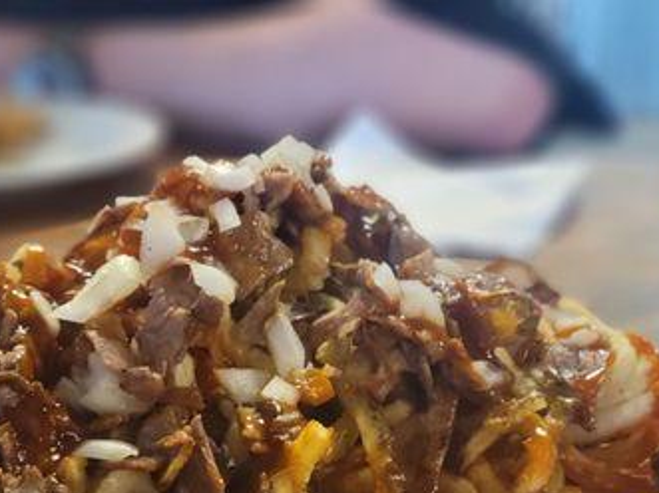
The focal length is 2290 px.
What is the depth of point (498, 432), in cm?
62.2
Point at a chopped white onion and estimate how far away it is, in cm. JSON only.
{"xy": [102, 289], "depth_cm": 62.2}
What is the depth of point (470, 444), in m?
0.624
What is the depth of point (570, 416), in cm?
63.3
